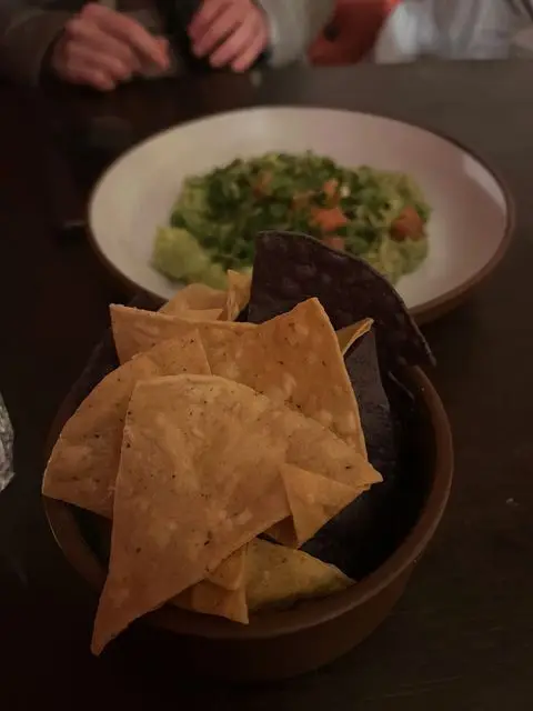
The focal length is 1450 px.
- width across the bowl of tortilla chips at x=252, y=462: 5.3 inches
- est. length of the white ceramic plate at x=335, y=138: 8.5 inches
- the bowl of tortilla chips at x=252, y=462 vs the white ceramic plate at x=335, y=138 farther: the white ceramic plate
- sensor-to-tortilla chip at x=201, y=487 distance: 17.2 inches
